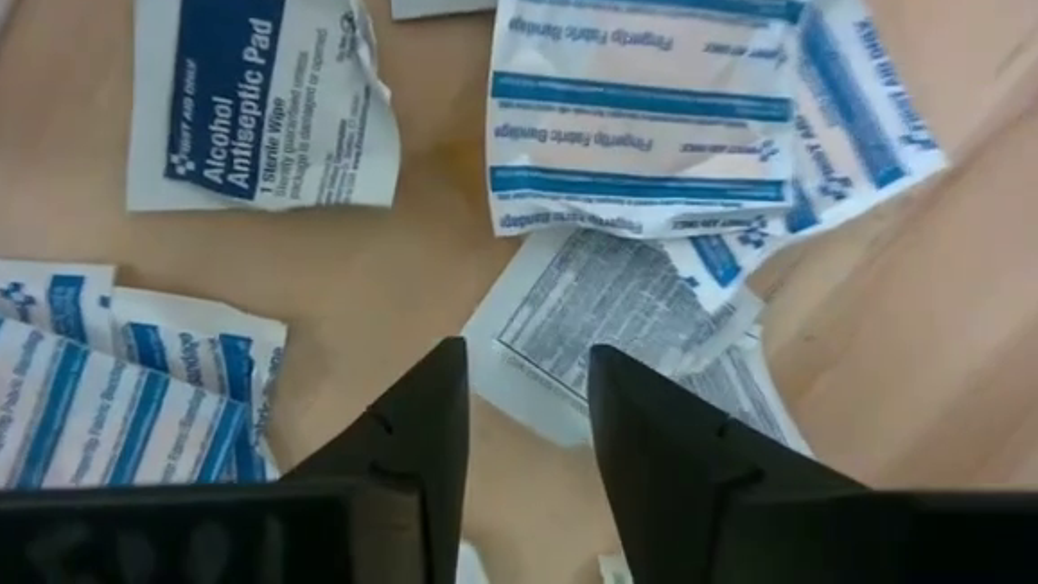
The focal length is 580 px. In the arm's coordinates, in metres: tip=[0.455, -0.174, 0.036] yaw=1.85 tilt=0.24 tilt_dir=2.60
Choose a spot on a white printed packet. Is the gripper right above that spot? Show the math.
White printed packet: at (264, 126)
Going straight down, the gripper lands at: (520, 345)
Offset right in the image ≈ -0.048 m
Offset up in the image ≈ 0.045 m
Image right, in the arm's axes = (cos(yaw), sin(yaw)) = (cos(1.85), sin(1.85)) = (-0.276, 0.961)
Image up, in the arm's axes = (-sin(yaw), cos(yaw)) = (-0.961, -0.276)
Move = offset right × image right + offset up × image up = -0.048 × (-0.276, 0.961) + 0.045 × (-0.961, -0.276) = (-0.030, -0.059) m
Target = tip + move = (0.455, -0.174) + (-0.030, -0.059) = (0.425, -0.233) m
Length of the move = √((-0.030)² + (-0.059)²) = 0.066 m
Lined up (within 0.02 m)? 0.066 ≥ 0.02, so no
